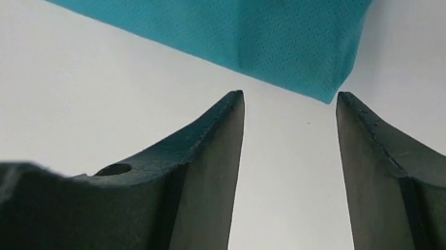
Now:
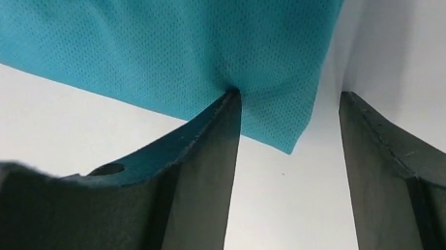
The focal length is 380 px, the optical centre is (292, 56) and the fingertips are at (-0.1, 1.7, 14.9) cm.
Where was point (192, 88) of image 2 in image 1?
[234, 32]
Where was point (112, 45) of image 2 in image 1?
out of view
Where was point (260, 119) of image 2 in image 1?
[299, 69]
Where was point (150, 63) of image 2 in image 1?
[205, 1]
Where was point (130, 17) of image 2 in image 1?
out of view
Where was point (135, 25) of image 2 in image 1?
out of view
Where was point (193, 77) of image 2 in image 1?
[237, 21]
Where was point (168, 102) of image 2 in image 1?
[212, 46]
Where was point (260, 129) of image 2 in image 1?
[298, 80]
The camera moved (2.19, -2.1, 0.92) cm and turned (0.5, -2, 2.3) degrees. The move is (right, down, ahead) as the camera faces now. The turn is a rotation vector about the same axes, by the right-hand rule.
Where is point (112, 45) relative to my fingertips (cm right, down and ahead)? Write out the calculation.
Match in image 1: out of view, so can't triangulate
Depth ≈ 14.1 cm
Right of the camera = (x − centre x) × depth ÷ focal length = (112 − 292) × 14.1 ÷ 380 = -6.7 cm
Down from the camera = (y − centre y) × depth ÷ focal length = (45 − 56) × 14.1 ÷ 380 = -0.4 cm
Offset = (right, down, depth) − fingertips = (-6.7, -0.4, 14.1) − (-0.1, 1.7, 14.9) = (-6.6, -2.1, -0.8) cm
Between the fingers? no
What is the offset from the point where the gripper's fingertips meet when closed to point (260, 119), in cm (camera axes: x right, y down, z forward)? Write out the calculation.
Match in image 1: (299, 69)
Lens distortion: small
With the camera's turn undone = (299, 69) rotated by (-0.5, 2, -2.3) degrees = (313, 72)
Disparity in x = 313 − 260 = 53 px
Pixels from centre = 313 − 292 = 21 px
Depth = (focal length × move right − pixels from centre × move ahead) ÷ disparity = (380 × 2.19 − 21 × 0.92) ÷ 53 = (832.2 − 19.32) ÷ 53 = 812.88 ÷ 53 = 15.3 cm
Right of the camera = (x − centre x) × depth ÷ focal length = (260 − 292) × 15.3 ÷ 380 = -1.3 cm
Down from the camera = (y − centre y) × depth ÷ focal length = (119 − 56) × 15.3 ÷ 380 = 2.5 cm
Offset = (right, down, depth) − fingertips = (-1.3, 2.5, 15.3) − (-0.1, 1.7, 14.9) = (-1.2, 0.8, 0.4) cm
Between the fingers? yes
